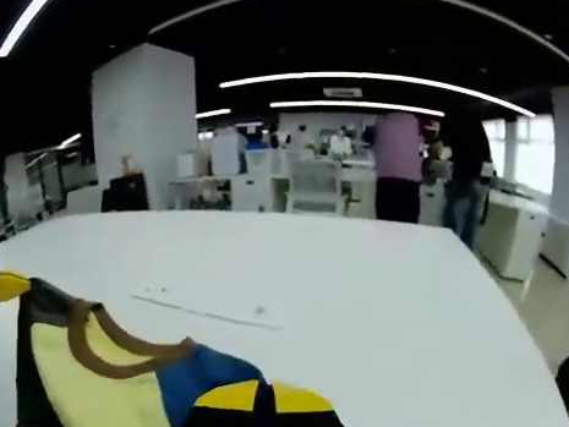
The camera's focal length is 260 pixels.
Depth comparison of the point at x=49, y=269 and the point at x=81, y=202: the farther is the point at x=81, y=202.
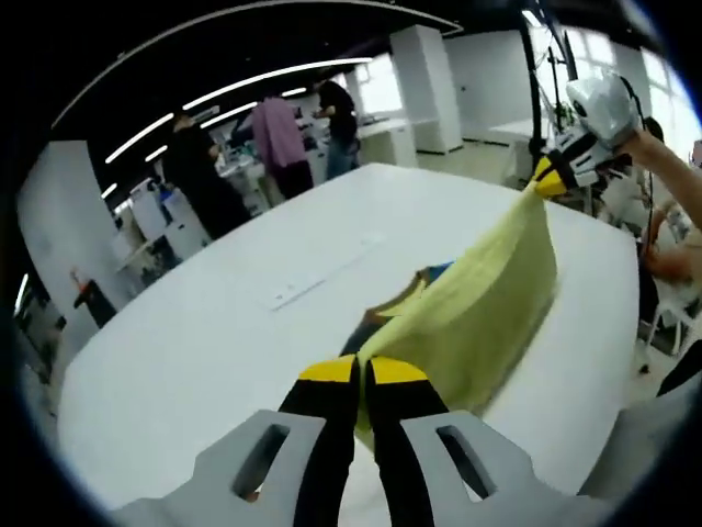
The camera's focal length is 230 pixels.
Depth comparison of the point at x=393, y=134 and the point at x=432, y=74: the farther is the point at x=432, y=74.
